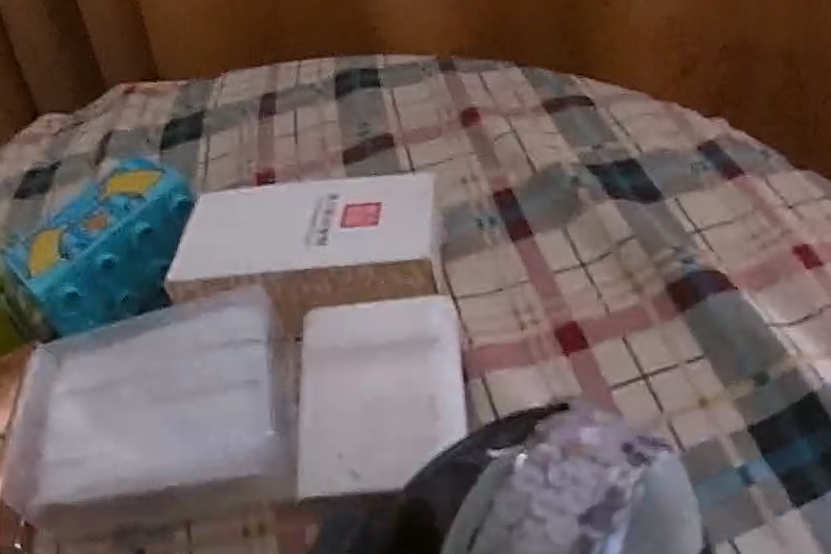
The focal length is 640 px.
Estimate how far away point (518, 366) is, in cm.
16.6
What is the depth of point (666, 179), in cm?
20.5
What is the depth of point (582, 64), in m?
0.357
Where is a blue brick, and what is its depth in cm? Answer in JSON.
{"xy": [102, 248], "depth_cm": 16.4}
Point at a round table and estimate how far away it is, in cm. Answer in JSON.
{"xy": [736, 310], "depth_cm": 16.5}
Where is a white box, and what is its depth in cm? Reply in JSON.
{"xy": [310, 231], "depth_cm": 16.7}
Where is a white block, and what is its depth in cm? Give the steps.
Location: (378, 398)
Edges: (298, 404), (465, 388)
Apparent size = sqrt((465 - 298)**2 + (404 - 388)**2) = 168 px
Physical size ~ 3.8 cm
Depth = focal length * physical size / apparent size = 640 * 3.8 / 168 = 14.5 cm
